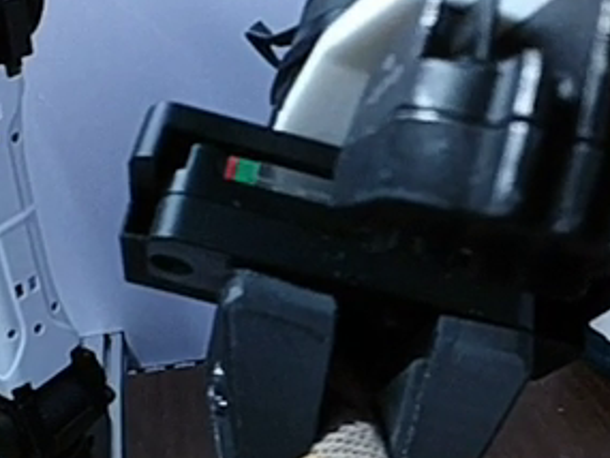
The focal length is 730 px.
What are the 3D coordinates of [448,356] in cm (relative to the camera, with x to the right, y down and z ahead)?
(2.5, 2.2, 12.3)

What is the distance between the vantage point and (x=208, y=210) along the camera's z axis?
0.12 metres

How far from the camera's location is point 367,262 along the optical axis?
124 mm

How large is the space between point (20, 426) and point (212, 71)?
33.8cm

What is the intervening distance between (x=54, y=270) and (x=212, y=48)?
10.38 inches

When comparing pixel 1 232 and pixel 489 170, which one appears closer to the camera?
pixel 489 170

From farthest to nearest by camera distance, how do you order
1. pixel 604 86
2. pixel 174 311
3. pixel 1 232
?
pixel 174 311 > pixel 1 232 > pixel 604 86

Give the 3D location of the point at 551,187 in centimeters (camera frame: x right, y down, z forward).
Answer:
(2.0, -0.3, 5.6)

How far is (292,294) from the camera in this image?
0.12 meters

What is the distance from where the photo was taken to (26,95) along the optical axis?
1.971ft

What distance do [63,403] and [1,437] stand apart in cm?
5.1

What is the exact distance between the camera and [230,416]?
12.2 centimetres

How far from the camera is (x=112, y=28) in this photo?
1.938ft

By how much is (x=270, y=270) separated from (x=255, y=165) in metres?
0.02

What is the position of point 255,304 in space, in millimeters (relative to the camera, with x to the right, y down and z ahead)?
(-8, 12, 119)

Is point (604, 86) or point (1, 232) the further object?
point (1, 232)

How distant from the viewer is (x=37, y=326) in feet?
1.41

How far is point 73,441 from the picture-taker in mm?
476

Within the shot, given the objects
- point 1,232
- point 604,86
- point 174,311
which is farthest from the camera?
point 174,311

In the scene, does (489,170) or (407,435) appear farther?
(407,435)

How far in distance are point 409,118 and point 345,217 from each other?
6.4 cm

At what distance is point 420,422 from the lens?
0.394 feet

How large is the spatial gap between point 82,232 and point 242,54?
223mm
